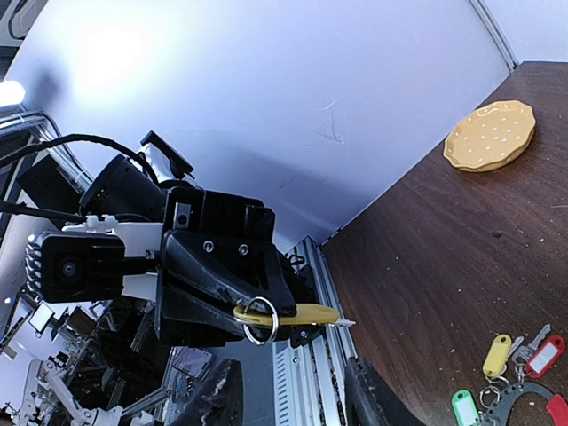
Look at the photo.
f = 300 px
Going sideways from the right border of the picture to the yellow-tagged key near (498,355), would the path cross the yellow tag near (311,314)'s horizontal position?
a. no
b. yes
a
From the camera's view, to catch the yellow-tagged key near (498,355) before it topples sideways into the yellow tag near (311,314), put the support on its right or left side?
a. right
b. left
b
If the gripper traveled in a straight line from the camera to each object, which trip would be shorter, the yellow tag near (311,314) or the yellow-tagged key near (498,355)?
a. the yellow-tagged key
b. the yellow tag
b
